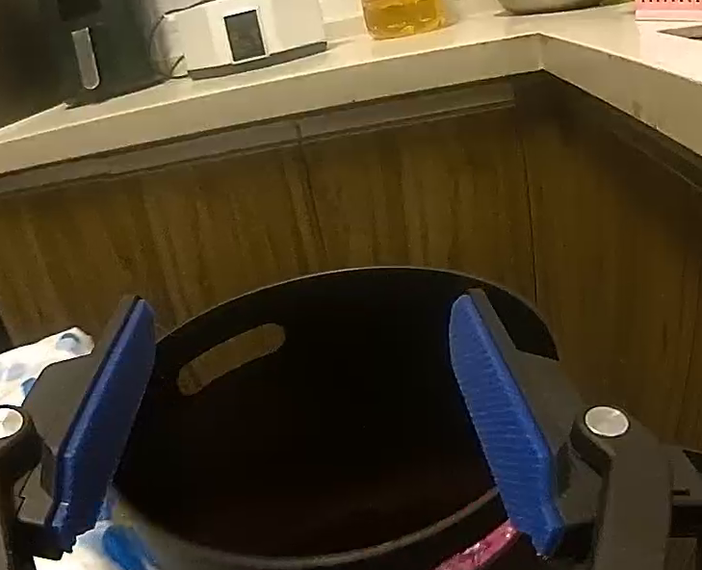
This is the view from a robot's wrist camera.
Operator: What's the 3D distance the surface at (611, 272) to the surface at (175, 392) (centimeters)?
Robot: 51.5 cm
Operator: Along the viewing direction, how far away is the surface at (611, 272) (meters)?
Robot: 0.653 m
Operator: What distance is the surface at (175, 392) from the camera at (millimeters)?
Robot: 343 mm
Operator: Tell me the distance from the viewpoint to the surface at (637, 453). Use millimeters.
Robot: 77 mm
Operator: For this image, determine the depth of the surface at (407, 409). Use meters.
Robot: 0.403 m
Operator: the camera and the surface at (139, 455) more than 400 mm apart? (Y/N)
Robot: N
